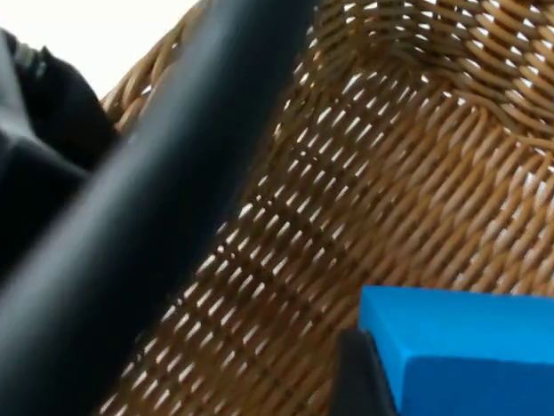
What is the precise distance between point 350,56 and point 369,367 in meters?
0.185

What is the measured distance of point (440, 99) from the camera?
0.251 meters

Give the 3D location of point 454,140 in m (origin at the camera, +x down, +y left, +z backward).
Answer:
(-0.030, -0.080, -0.245)

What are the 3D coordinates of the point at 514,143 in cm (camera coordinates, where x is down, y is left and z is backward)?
(-2.9, -10.6, -24.5)

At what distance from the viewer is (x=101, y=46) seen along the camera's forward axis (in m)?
0.345

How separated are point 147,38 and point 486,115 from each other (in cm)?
21.2

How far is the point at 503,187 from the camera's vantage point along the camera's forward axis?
0.239 m

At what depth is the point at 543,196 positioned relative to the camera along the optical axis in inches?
9.27

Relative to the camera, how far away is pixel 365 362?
0.099 m

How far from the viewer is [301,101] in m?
0.252

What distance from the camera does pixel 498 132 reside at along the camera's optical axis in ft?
0.809

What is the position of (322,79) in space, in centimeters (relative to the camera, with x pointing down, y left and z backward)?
(-5.9, -2.1, -25.3)

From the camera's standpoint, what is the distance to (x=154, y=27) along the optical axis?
1.145 feet

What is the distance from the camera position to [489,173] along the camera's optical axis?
0.241 meters
